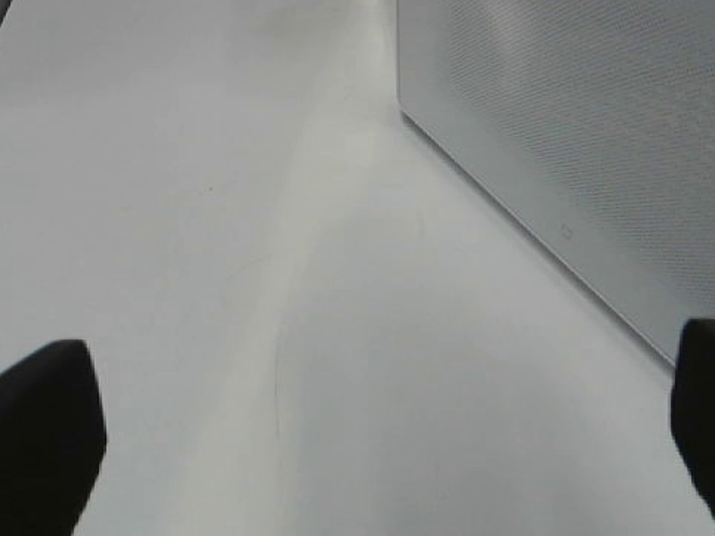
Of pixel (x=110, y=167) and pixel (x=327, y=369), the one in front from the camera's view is pixel (x=327, y=369).
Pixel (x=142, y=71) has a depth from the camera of 60 centimeters.
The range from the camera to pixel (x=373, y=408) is 39 centimeters.
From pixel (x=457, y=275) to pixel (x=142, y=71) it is 33 centimeters.
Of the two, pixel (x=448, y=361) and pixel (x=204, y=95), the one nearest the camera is pixel (x=448, y=361).
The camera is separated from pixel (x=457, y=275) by 45 centimeters.
